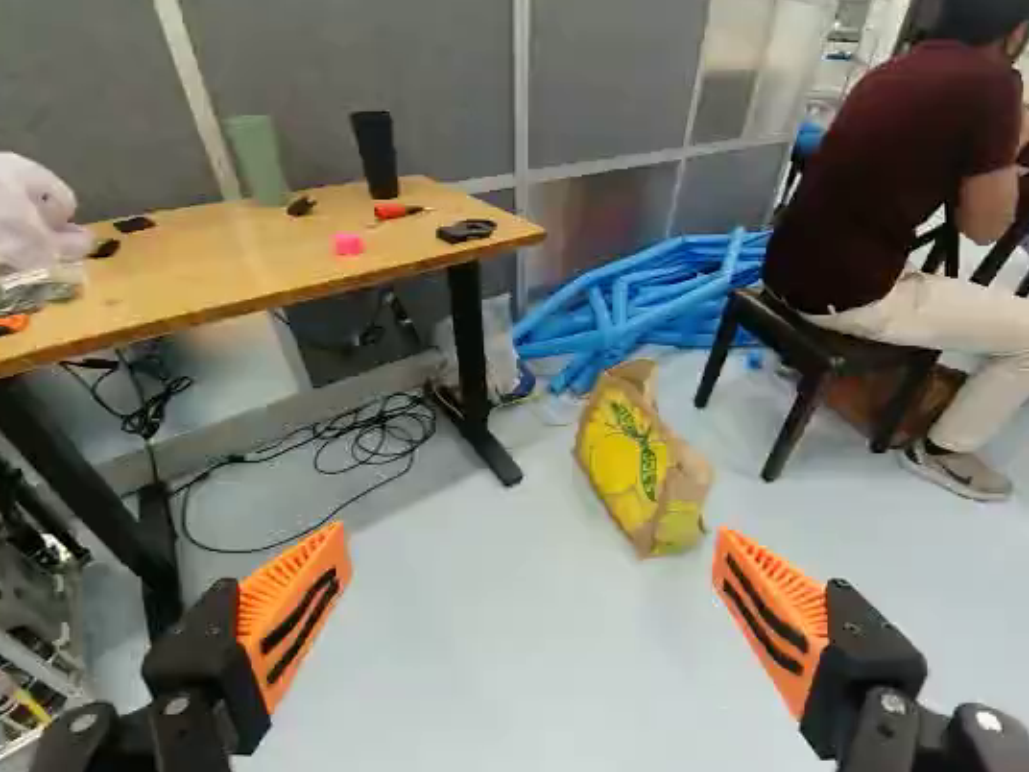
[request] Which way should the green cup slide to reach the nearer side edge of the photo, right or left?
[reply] left
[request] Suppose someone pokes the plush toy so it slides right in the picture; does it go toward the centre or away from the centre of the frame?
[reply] toward the centre
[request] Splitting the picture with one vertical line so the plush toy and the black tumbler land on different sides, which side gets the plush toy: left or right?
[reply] left
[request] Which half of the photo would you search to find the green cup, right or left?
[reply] left
